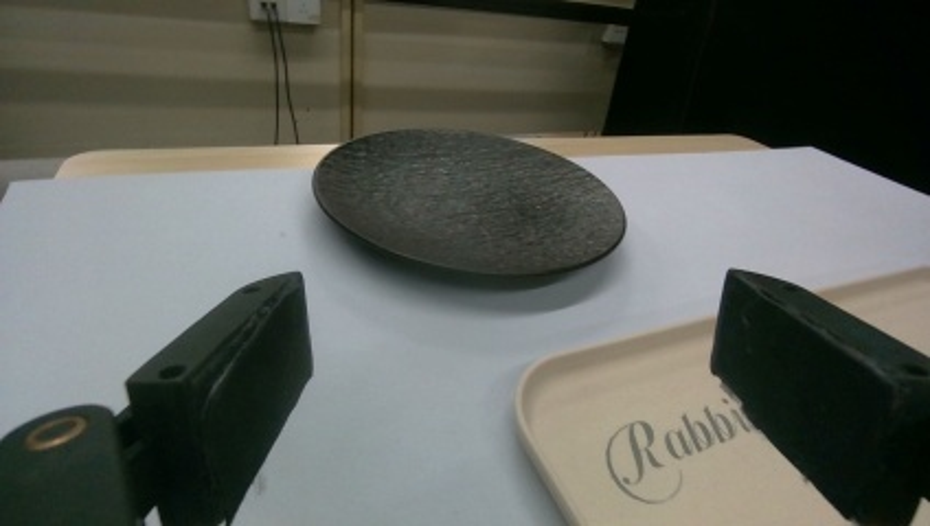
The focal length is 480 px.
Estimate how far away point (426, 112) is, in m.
1.575
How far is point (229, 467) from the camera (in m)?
0.065
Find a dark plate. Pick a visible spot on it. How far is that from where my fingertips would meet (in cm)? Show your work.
Where the fingertips would meet: pixel (505, 294), depth ≈ 11.4 cm
Dark plate: pixel (463, 200), depth ≈ 33.7 cm
Forward = object depth - fingertip depth = 33.7 - 11.4 = 22.3 cm
Right of the fingertips ≈ -1.1 cm
Down from the fingertips ≈ -5.2 cm
Distance = √(forward² + right² + down²) = √(22.3² + (-1.1)² + (-5.2)²) = 22.9 cm
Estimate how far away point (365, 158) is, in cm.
35.0
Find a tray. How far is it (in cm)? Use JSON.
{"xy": [650, 454], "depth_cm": 18.9}
